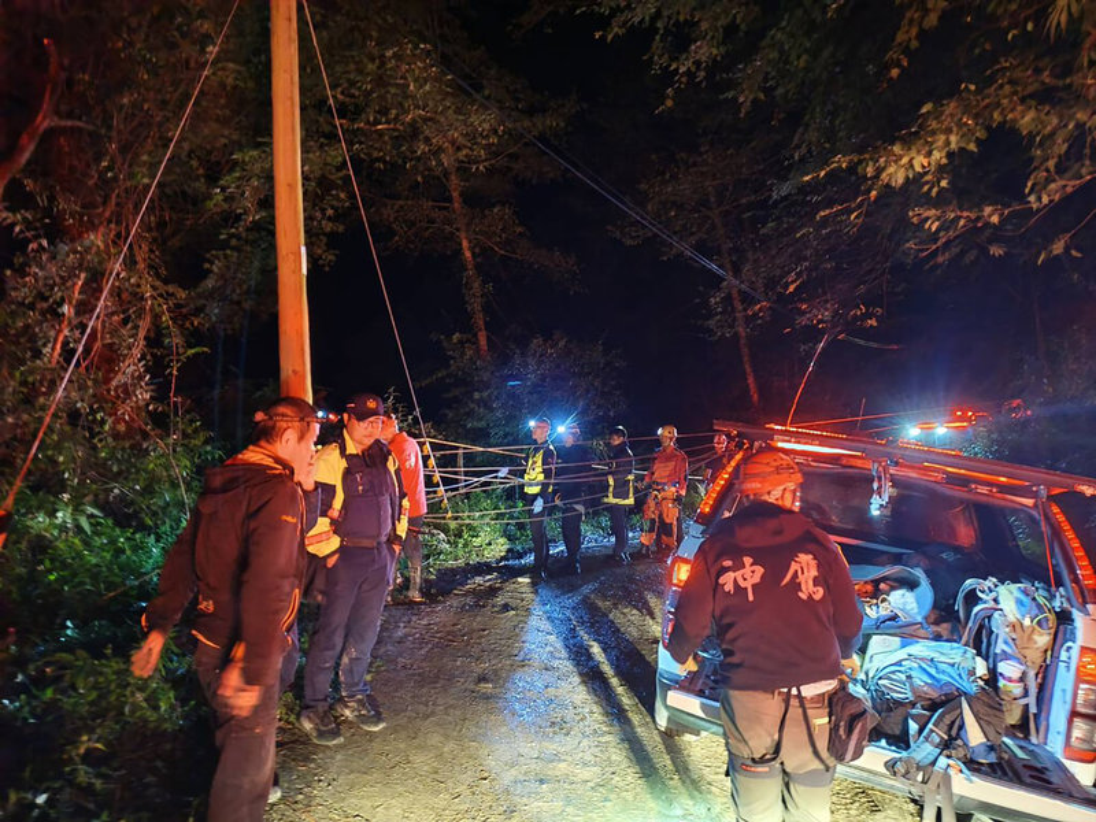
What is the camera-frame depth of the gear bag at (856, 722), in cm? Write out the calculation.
Opposite edges: (846, 681), (845, 764)
Actual span across the view ≈ 30.5 cm
Span in pixels = √((846 - 845)² + (764 - 681)²) = 83 px
Focal length ≈ 690 px
Depth = focal length · actual span / span in pixels = 690 · 30.5 / 83 = 253.6 cm
